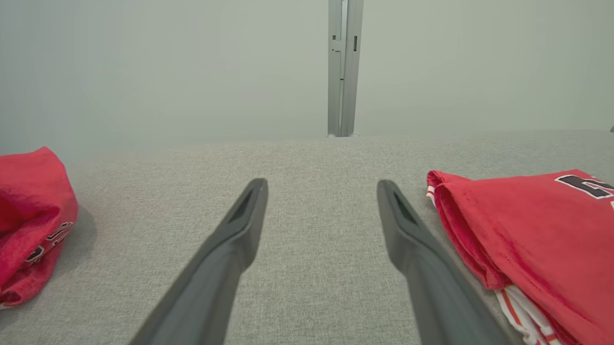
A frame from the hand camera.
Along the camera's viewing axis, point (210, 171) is 38 cm out.
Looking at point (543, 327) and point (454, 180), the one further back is point (454, 180).
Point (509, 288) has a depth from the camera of 20 cm.
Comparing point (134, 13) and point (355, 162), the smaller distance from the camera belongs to point (355, 162).
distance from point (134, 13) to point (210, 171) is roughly 51 cm
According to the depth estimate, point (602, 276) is 18 cm from the camera.
